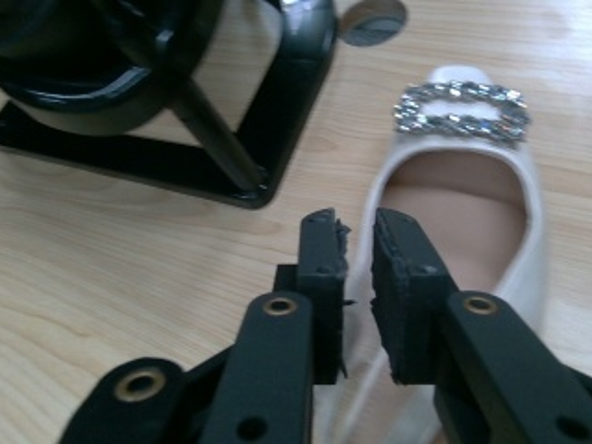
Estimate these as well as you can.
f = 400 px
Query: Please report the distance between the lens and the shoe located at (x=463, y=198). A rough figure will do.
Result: 7 in
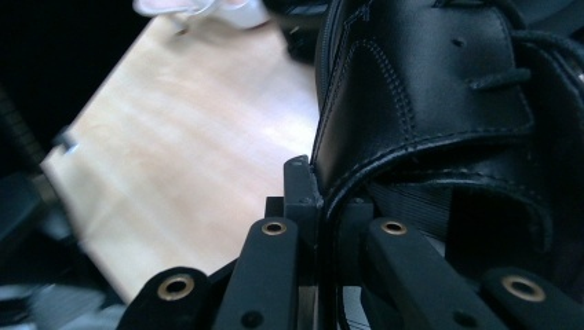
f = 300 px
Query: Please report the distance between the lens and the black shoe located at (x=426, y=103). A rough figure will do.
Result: 3 in
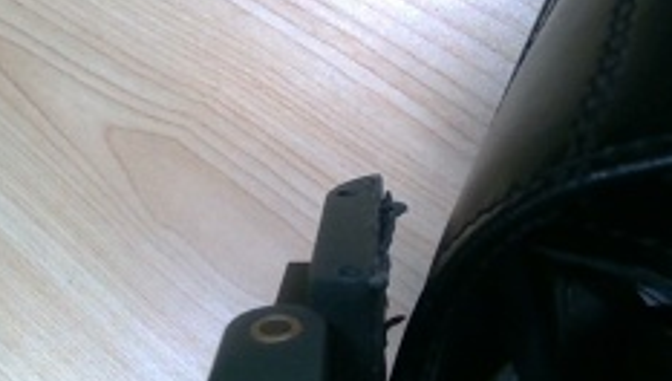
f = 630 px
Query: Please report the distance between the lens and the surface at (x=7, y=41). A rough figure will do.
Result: 8 in
